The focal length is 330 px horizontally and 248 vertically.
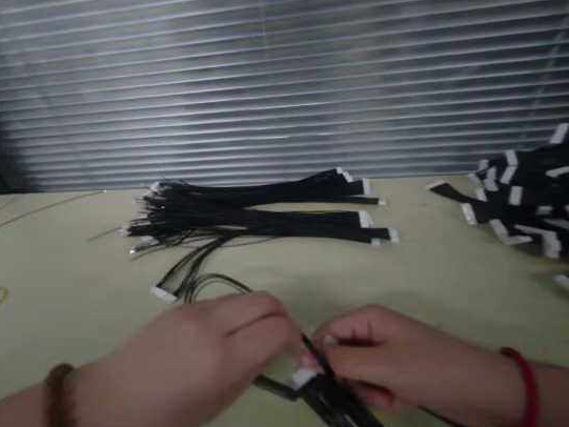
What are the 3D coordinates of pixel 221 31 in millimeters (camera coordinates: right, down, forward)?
(-81, -323, 390)

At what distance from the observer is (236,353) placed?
19.3 cm

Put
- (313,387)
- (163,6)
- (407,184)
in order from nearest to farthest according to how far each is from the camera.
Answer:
(313,387), (163,6), (407,184)

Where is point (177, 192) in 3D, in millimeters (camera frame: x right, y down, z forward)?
(-170, -43, 516)

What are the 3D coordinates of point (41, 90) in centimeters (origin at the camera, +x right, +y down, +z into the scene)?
(-39.1, -25.9, 45.1)

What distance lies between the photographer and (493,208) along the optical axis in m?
0.44

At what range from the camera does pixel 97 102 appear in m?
0.47

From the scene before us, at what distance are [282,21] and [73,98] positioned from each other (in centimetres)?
36.4

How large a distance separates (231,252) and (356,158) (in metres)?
0.31

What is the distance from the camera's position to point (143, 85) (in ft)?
1.47

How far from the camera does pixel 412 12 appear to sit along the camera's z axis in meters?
0.38

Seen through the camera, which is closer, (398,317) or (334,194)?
(398,317)

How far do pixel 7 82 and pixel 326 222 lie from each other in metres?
0.57

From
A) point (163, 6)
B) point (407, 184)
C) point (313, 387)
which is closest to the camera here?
point (313, 387)

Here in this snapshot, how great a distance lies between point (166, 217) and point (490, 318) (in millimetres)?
360

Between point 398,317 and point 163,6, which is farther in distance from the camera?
point 163,6

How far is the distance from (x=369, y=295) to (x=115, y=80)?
1.640 ft

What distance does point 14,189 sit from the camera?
0.59 meters

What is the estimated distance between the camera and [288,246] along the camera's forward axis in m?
0.40

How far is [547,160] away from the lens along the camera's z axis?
1.559 ft

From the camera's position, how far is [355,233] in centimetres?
42.0

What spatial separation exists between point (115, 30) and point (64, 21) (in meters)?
0.07
